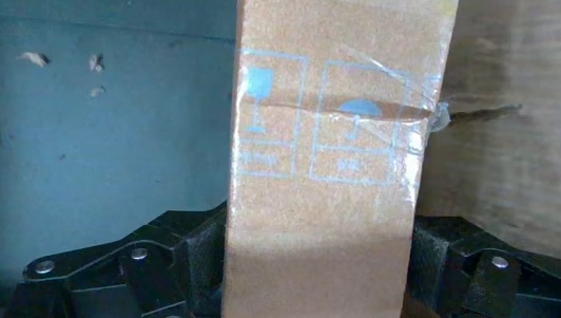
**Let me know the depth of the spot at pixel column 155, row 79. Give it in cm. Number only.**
29.2

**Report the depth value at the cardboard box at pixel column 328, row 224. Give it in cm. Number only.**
12.5

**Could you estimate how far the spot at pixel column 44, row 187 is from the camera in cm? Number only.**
29.8

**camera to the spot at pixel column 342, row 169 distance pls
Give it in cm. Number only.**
12.3

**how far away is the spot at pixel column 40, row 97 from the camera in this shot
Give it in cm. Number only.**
28.8

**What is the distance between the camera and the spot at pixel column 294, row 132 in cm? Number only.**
12.0

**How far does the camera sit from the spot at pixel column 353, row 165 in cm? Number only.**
12.3

